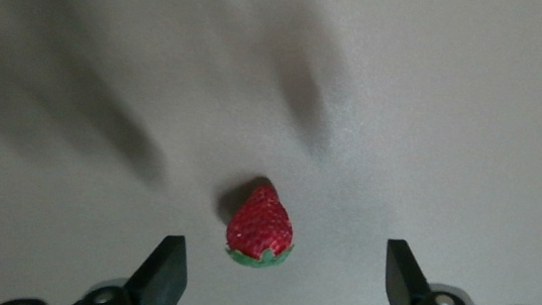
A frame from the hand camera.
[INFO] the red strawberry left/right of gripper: left
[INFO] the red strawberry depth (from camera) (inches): 7
